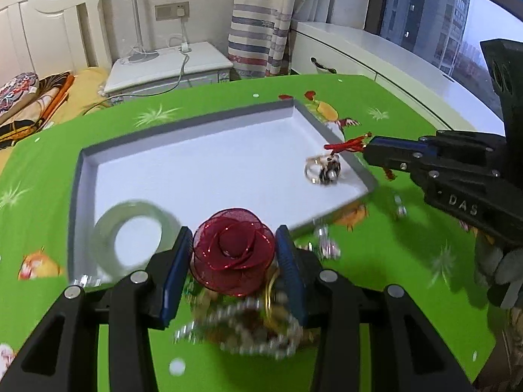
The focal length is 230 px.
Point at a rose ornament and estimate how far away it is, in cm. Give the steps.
Location: (233, 256)
Edge pixels: (193, 246), (274, 257)
Size in pixels = sqrt((274 - 193)^2 + (257 - 246)^2) = 82 px
Physical size ≈ 3.9 cm
Distance from the camera = focal length * physical size / size in pixels = 230 * 3.9 / 82 = 10.9 cm
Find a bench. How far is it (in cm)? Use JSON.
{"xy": [399, 259], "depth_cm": 17.9}
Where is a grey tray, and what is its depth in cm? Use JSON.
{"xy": [78, 191], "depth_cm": 20.4}
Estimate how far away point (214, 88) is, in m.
0.391
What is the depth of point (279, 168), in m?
0.256
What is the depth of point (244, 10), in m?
0.798
